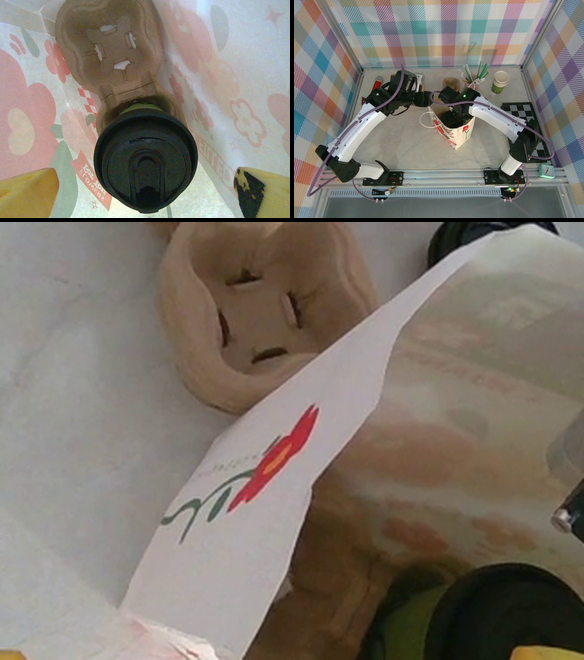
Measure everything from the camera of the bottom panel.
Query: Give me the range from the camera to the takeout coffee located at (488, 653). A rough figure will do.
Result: The takeout coffee located at (488, 653) sits about 12 inches away.
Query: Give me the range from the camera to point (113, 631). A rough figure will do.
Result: Point (113, 631) sits about 14 inches away.
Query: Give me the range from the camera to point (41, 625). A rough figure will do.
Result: Point (41, 625) sits about 14 inches away.
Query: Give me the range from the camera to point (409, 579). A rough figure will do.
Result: Point (409, 579) sits about 15 inches away.
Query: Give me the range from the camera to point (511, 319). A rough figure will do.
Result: Point (511, 319) sits about 8 inches away.
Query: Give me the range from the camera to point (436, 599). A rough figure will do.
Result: Point (436, 599) sits about 13 inches away.
